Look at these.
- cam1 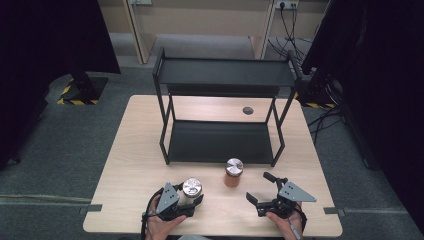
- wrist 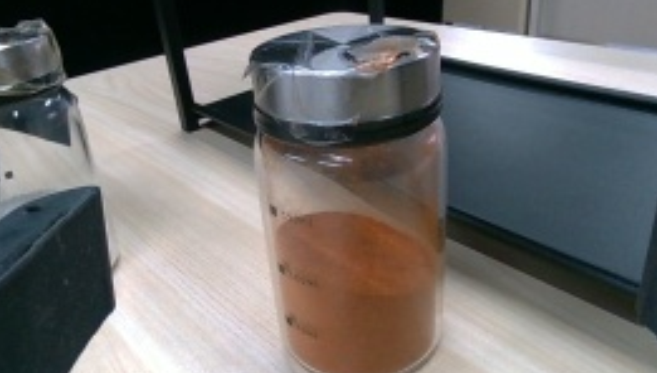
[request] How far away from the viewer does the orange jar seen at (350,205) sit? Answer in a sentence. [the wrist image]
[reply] The z-distance from the camera to the orange jar seen at (350,205) is 16 centimeters.
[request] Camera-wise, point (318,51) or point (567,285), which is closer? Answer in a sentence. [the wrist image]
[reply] Between point (318,51) and point (567,285), the lens is nearest to point (318,51).
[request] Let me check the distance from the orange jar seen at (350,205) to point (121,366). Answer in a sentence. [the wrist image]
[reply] A straight line from the orange jar seen at (350,205) to point (121,366) would be 12 centimeters long.
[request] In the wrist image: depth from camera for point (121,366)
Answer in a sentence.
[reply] Along the camera's viewing axis, point (121,366) is 21 centimeters out.
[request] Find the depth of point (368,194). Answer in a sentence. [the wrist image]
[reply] The z-distance from the camera to point (368,194) is 16 centimeters.
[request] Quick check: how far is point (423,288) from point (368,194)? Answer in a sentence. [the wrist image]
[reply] distance from point (423,288) to point (368,194) is roughly 4 centimeters
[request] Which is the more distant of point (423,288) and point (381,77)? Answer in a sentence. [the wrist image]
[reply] Measured from the camera, the farther of point (423,288) and point (381,77) is point (423,288).
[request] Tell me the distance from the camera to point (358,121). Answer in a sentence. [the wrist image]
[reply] The distance between the camera and point (358,121) comes out to 15 centimeters.
